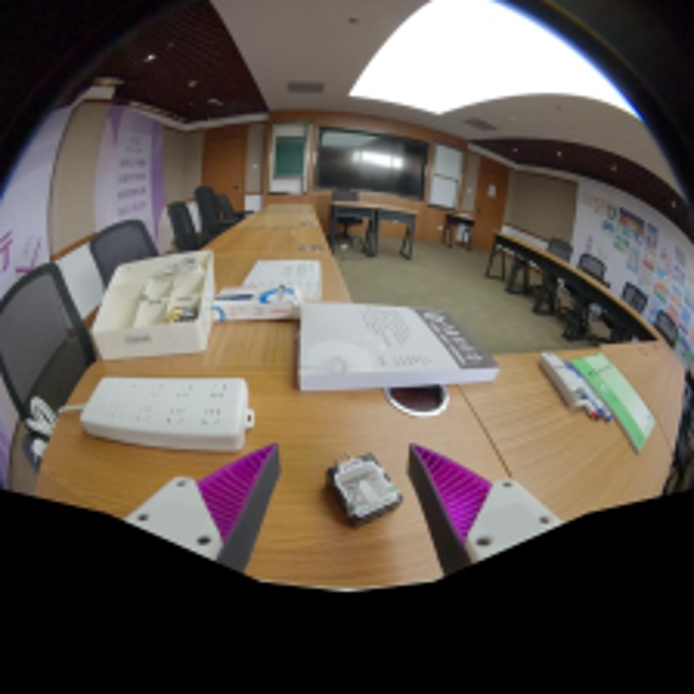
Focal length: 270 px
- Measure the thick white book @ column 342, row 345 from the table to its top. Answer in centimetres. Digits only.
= 2.6
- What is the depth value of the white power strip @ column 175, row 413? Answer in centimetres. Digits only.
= 23.2
